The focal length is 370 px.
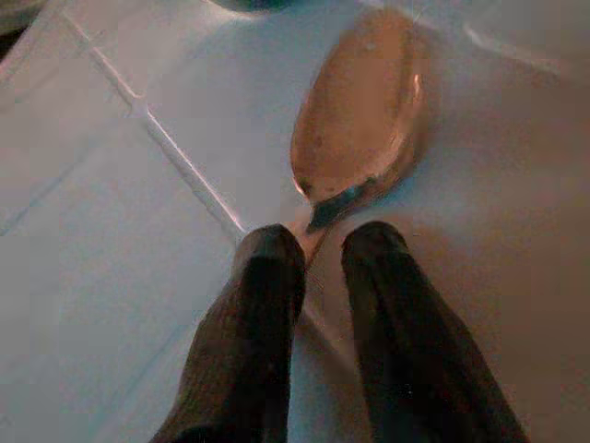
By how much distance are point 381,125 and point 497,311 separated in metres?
0.061

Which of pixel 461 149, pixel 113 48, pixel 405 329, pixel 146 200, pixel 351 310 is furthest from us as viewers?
pixel 113 48

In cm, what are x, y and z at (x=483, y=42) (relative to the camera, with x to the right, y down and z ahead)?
(5.9, -5.4, 11.6)

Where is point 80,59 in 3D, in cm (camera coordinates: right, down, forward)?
(-10.3, -7.6, 18.0)

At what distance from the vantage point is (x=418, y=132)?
4.44 inches

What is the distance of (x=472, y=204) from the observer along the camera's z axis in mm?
96

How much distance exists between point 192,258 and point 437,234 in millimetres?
71

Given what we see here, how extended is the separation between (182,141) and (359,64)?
68mm

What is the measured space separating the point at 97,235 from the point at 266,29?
0.323 ft

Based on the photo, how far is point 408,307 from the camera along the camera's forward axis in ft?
0.221

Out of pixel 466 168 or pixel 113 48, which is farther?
pixel 113 48

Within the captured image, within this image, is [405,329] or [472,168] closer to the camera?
[405,329]

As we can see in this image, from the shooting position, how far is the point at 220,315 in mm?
68

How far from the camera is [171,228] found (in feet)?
0.400

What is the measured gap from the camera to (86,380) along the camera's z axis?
106 millimetres

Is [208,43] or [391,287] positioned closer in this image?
[391,287]

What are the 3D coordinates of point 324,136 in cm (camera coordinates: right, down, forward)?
(0.9, -2.5, 11.6)

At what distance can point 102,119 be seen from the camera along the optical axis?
156 mm

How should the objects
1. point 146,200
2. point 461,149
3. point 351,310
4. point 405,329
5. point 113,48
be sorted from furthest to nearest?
1. point 113,48
2. point 146,200
3. point 461,149
4. point 351,310
5. point 405,329

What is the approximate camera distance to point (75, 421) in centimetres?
10.2

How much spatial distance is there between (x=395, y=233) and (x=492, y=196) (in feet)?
0.087

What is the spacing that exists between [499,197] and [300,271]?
0.179 ft

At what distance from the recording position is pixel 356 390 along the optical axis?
0.265 feet
